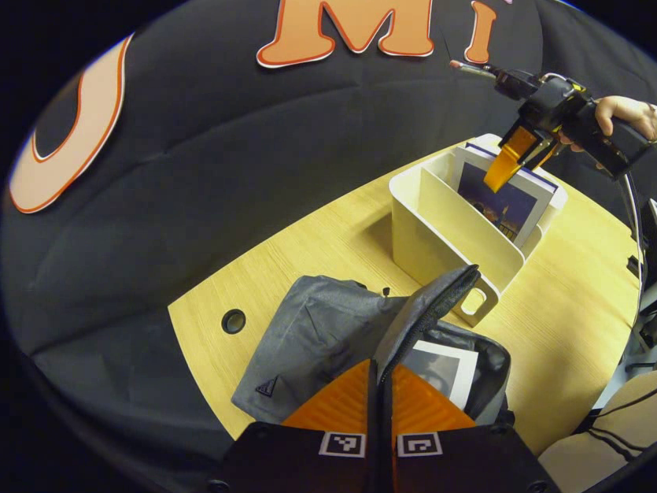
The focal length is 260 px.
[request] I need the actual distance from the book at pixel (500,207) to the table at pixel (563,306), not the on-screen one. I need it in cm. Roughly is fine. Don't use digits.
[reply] twenty-nine centimetres
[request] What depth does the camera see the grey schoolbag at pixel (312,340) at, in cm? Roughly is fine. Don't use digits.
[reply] thirty-eight centimetres
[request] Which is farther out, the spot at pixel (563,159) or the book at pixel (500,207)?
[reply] the spot at pixel (563,159)
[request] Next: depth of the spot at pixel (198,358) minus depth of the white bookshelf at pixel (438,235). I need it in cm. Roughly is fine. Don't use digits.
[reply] eleven centimetres
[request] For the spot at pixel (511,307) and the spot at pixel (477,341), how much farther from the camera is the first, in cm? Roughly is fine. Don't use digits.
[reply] five centimetres
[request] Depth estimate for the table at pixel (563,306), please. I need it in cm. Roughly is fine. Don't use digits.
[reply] thirty-three centimetres
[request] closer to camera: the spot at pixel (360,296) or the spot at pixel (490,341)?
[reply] the spot at pixel (490,341)
